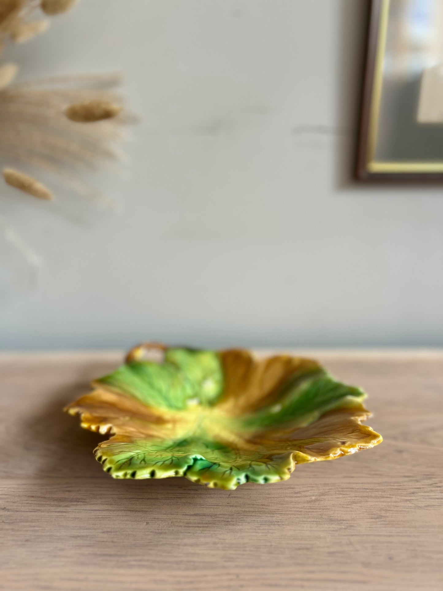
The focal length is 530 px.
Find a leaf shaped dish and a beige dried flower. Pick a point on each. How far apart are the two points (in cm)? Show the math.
Leaf shaped dish: pixel (221, 416), depth ≈ 39.1 cm
Beige dried flower: pixel (92, 111), depth ≈ 38.6 cm
Offset in the image plane ≈ 24.3 cm
Depth offset = 39.1 − 38.6 = 0.5 cm
Straight-line distance = √(offset in the image plane² + depth offset²) = √(24.3² + 0.5²) = 24.3 cm
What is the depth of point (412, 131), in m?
0.437
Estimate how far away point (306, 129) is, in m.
0.450
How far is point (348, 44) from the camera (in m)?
0.427
